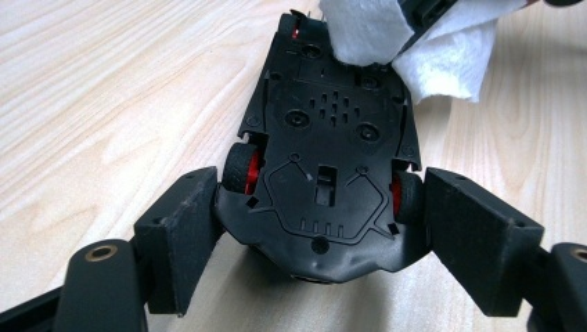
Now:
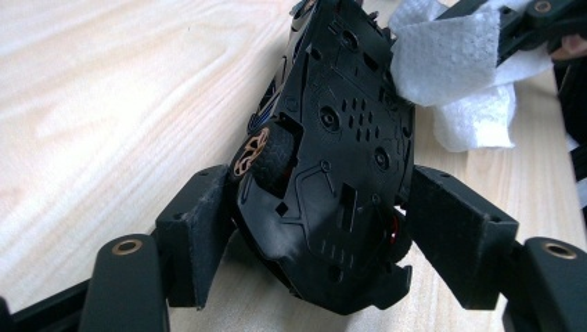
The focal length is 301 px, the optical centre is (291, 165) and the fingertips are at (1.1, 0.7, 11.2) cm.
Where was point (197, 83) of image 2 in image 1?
[224, 97]
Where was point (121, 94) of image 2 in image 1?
[162, 118]
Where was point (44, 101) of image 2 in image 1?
[105, 133]
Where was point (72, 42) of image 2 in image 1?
[120, 81]
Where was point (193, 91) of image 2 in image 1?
[221, 105]
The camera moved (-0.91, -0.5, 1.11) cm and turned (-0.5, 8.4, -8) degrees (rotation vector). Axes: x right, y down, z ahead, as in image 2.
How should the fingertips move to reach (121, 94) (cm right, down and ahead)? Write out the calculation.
In image 1: (162, 118)
Lens distortion: small
Without the rotation = (162, 118) rotated by (0.5, -8.4, 8) degrees = (115, 89)
Shift in x = 115 − 121 = -6 px, too small to triangulate
Depth by eye ≈ 13.0 cm
Right of the camera ≈ -7.5 cm
Down from the camera ≈ -3.1 cm
Offset = (right, down, depth) − fingertips = (-7.5, -3.1, 13.0) − (1.1, 0.7, 11.2) = (-8.6, -3.8, 1.8) cm
Would the fingertips close on that exact spot? no
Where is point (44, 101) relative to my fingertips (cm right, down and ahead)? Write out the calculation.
In image 1: (105, 133)
Lens distortion: small
Without the rotation = (105, 133) rotated by (0.5, -8.4, 8) degrees = (45, 95)
Shift in y = 95 − 101 = -6 px, too small to triangulate
Depth by eye ≈ 11.8 cm
Right of the camera = (x − centre x) × depth ÷ focal length = (44 − 291) × 11.8 ÷ 301 = -9.7 cm
Down from the camera = (y − centre y) × depth ÷ focal length = (101 − 165) × 11.8 ÷ 301 = -2.5 cm
Offset = (right, down, depth) − fingertips = (-9.7, -2.5, 11.8) − (1.1, 0.7, 11.2) = (-10.8, -3.2, 0.6) cm
Would the fingertips close on that exact spot? no
